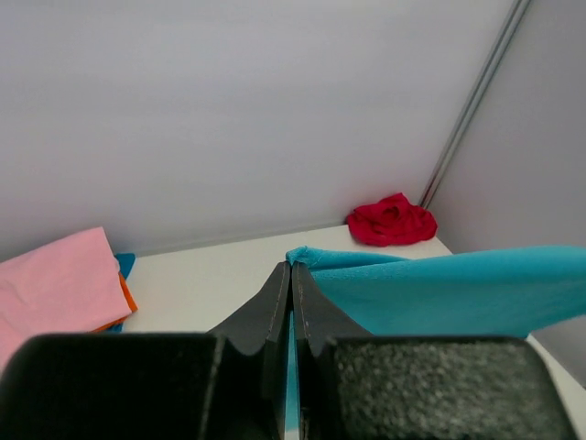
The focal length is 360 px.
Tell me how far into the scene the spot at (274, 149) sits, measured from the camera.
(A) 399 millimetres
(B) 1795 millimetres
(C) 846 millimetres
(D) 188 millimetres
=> C
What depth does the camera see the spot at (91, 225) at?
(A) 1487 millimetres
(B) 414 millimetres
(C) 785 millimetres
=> C
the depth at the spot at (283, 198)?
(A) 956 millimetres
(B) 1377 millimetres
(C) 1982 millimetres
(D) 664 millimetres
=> A
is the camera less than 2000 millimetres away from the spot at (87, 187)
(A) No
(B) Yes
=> B
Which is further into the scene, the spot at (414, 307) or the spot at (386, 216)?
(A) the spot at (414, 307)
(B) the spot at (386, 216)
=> B
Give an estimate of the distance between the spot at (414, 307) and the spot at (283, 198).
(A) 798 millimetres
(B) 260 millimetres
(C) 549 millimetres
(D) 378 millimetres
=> A
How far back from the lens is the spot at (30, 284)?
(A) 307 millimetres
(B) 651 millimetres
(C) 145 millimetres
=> B
